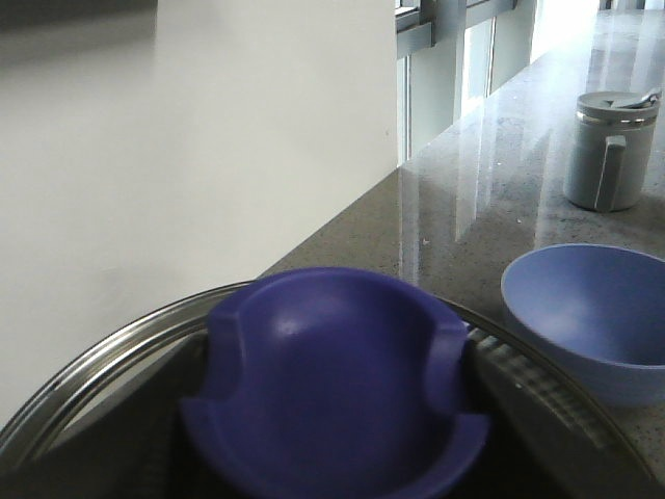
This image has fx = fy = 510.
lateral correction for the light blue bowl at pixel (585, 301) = right
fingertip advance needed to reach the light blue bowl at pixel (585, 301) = 281 mm
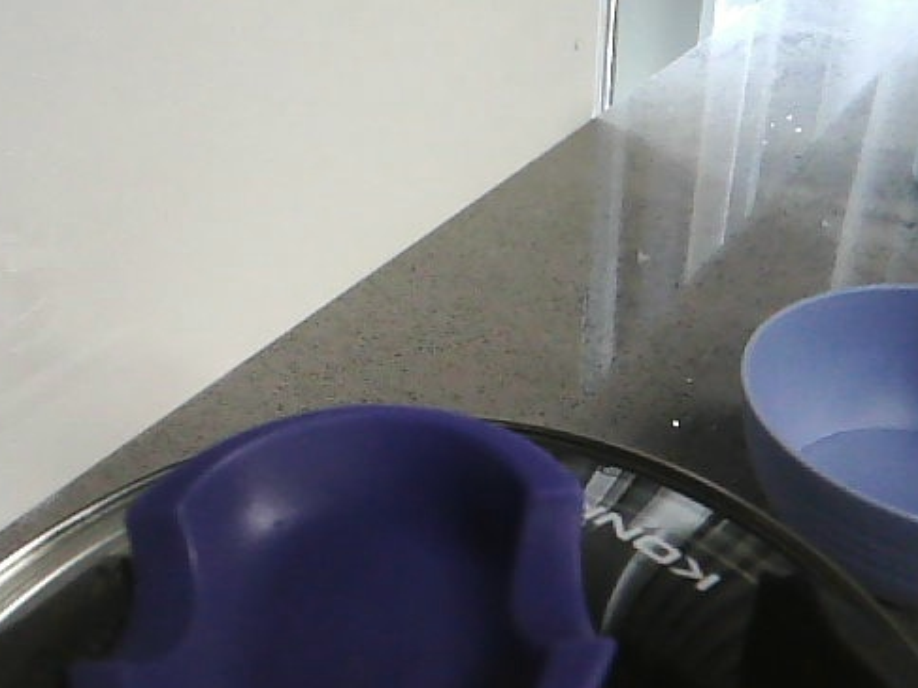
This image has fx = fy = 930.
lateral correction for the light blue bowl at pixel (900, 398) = right
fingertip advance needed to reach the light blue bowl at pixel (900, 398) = 266 mm
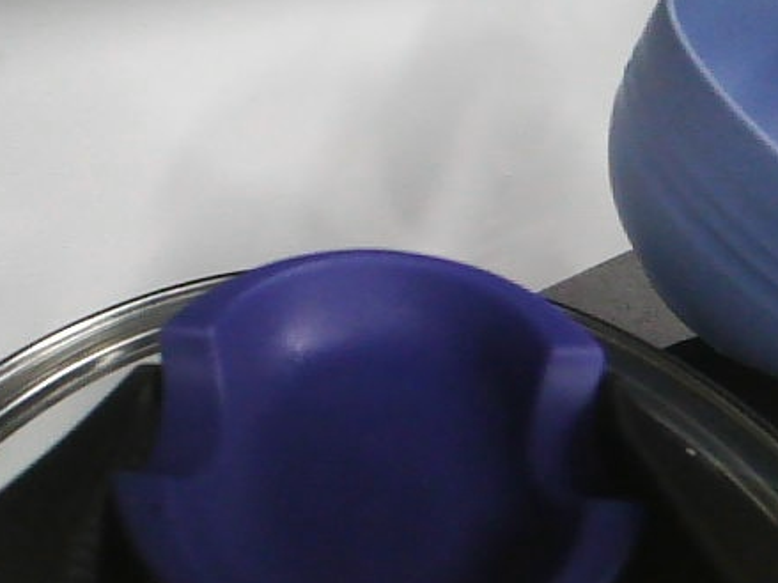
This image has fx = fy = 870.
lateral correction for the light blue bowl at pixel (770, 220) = right
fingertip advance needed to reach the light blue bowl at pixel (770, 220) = 96 mm
